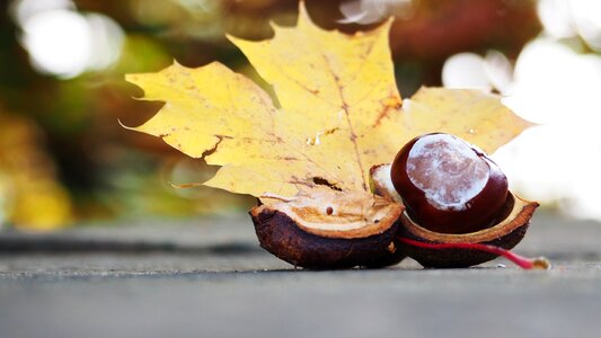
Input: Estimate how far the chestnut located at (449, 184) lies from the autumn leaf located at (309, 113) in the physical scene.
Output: 5.3 centimetres
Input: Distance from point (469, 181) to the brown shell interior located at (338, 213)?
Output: 3.6 centimetres
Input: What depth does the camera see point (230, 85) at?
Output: 36.5 centimetres
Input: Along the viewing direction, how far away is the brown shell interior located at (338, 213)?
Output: 33.9 centimetres
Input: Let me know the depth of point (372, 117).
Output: 37.6 centimetres
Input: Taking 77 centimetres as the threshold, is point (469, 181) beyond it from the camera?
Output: no
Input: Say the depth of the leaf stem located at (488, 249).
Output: 33.5 centimetres
